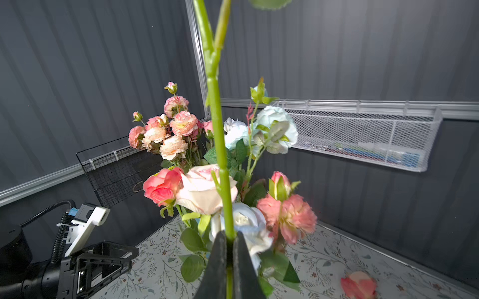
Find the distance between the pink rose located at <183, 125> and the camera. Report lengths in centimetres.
47.6
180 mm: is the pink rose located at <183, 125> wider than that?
no
